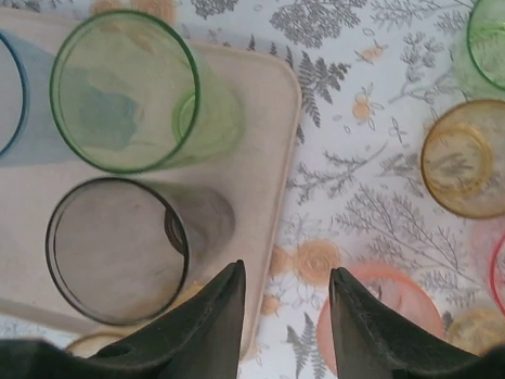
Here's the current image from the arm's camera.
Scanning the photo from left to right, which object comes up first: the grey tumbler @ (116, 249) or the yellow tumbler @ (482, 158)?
the grey tumbler
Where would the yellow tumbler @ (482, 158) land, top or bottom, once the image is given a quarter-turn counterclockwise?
top
